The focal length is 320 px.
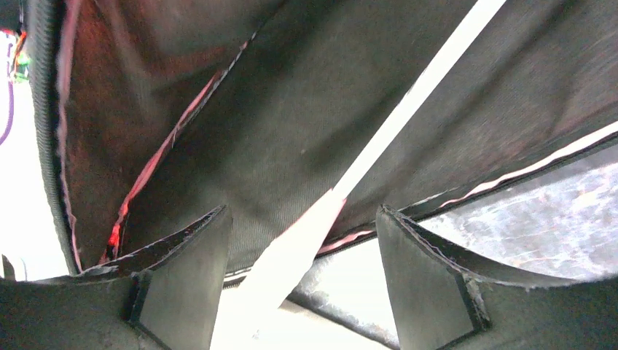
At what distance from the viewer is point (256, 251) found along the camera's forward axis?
24.4cm

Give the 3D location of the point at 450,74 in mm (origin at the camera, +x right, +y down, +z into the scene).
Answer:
(70, -50, 154)

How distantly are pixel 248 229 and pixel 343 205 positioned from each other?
8.6 centimetres

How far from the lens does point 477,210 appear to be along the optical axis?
158 mm

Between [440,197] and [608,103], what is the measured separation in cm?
7.7

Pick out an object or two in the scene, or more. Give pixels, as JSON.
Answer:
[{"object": "white racket handle", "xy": [291, 263]}]

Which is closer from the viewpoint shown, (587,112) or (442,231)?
(587,112)

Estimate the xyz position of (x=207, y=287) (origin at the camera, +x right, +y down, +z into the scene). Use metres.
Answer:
(-0.034, 0.038, 0.108)

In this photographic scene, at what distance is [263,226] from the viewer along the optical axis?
23.6cm

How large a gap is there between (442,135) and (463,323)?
0.374 feet

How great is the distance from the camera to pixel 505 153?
14.7cm

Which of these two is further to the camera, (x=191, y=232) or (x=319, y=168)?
(x=319, y=168)

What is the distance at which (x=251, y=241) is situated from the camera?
246mm

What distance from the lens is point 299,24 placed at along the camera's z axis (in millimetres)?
191

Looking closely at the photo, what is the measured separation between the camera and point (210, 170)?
254mm

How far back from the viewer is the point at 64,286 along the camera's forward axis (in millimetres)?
46

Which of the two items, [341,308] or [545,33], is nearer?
[545,33]

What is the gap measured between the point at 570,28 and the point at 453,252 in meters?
0.113
